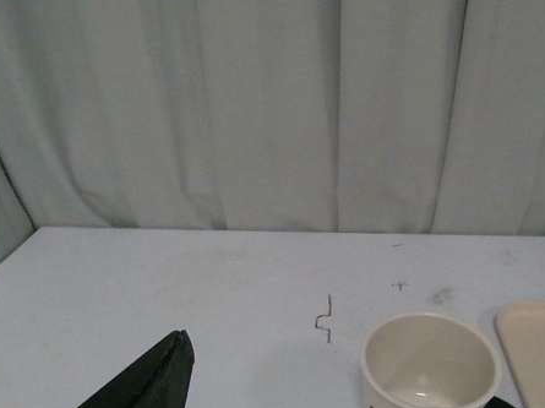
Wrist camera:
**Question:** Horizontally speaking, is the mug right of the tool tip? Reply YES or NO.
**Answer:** YES

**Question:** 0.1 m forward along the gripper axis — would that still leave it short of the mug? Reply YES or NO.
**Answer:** YES

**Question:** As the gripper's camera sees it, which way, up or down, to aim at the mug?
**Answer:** Down, as the camera sees it.

